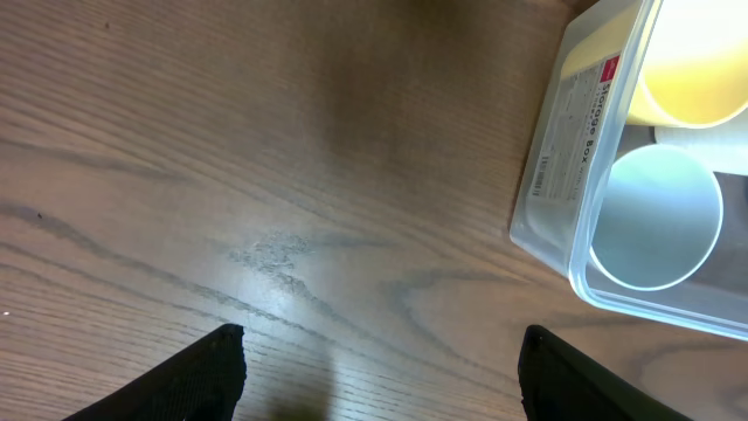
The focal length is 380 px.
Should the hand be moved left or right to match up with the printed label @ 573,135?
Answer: right
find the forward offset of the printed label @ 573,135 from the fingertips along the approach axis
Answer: 13.3 centimeters
